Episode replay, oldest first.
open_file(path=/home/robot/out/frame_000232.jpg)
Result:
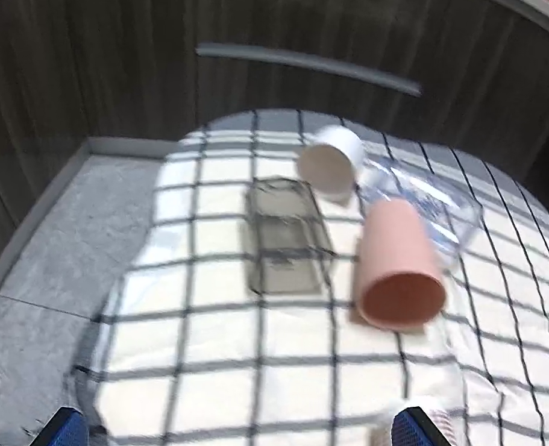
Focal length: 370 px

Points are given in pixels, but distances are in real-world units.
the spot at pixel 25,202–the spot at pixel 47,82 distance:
346 mm
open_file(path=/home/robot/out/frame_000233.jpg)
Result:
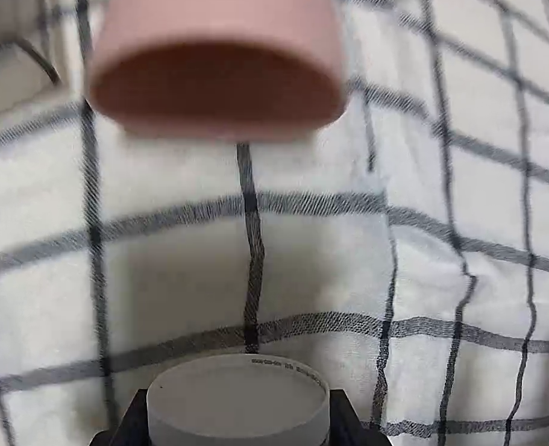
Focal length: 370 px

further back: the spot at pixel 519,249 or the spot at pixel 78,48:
The spot at pixel 519,249
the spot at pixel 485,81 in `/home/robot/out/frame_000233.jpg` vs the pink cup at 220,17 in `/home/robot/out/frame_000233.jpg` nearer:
The pink cup at 220,17 in `/home/robot/out/frame_000233.jpg`
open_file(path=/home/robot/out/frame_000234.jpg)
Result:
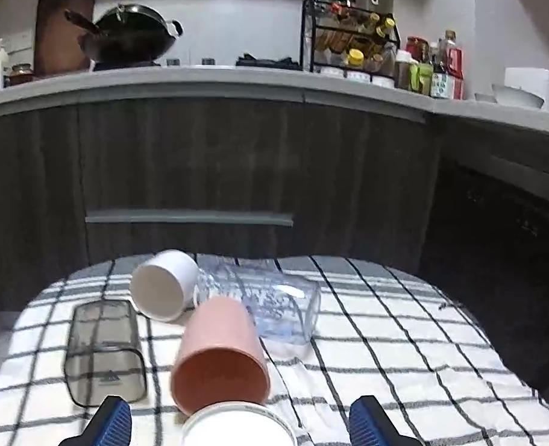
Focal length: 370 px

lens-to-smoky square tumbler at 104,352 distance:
252 mm
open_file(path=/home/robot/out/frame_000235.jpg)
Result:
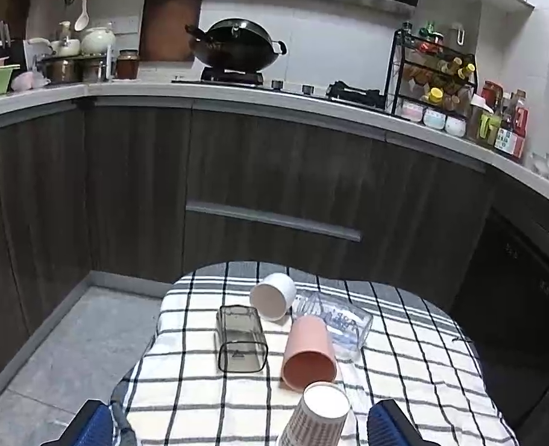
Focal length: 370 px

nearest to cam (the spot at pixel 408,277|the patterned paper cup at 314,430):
The patterned paper cup at 314,430
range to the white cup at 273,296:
600 mm
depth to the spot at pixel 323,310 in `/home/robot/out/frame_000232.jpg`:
307 mm
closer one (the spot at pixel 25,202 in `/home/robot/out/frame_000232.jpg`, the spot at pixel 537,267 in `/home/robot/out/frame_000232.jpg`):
The spot at pixel 537,267 in `/home/robot/out/frame_000232.jpg`
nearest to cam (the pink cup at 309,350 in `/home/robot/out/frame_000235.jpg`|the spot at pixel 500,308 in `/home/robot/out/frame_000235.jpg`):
The pink cup at 309,350 in `/home/robot/out/frame_000235.jpg`
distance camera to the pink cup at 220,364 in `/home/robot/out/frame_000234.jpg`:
256 mm
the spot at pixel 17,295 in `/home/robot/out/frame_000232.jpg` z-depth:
802 mm
